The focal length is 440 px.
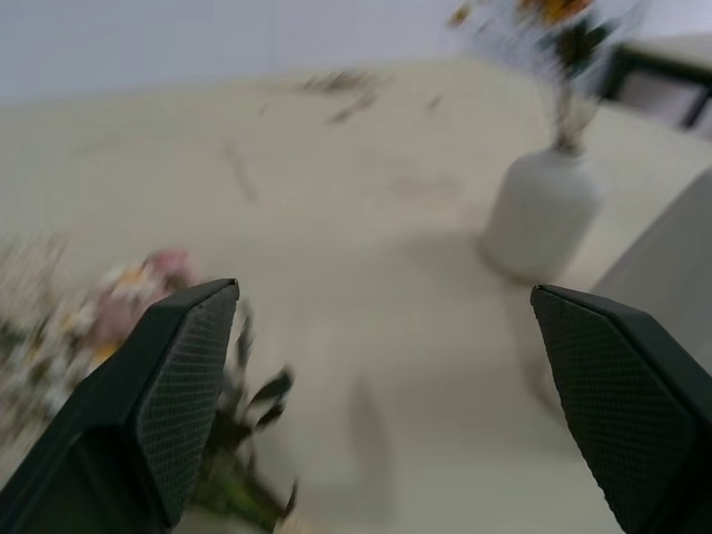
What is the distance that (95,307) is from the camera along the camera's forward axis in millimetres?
189

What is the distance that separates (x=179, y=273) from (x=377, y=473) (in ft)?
0.470

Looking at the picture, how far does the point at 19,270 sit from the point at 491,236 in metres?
0.347

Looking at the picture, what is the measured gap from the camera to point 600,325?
3.01 inches

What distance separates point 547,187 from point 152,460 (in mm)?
303

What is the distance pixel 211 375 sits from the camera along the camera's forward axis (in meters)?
0.086

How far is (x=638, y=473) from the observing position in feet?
0.216

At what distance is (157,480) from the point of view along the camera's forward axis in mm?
62

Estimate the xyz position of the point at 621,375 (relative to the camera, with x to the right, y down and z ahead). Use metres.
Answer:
(0.044, 0.017, 0.070)

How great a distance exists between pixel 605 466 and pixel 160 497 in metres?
0.072

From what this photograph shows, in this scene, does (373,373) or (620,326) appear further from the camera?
(373,373)

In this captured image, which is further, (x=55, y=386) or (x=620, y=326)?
(x=55, y=386)

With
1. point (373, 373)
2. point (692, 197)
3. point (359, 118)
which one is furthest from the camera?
point (359, 118)

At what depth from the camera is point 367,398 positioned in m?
0.246

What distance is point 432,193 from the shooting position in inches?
18.02

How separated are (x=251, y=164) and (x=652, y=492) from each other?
1.537ft

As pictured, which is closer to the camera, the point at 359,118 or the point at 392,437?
the point at 392,437

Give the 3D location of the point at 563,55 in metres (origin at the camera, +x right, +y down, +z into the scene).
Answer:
(0.125, -0.126, 0.255)

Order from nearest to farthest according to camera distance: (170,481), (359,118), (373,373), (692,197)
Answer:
(170,481) < (692,197) < (373,373) < (359,118)

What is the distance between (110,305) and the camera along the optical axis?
0.619 ft

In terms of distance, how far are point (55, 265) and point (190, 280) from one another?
15.3cm

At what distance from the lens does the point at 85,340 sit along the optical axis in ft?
0.596

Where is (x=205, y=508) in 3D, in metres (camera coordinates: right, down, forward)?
(-0.060, 0.100, 0.181)
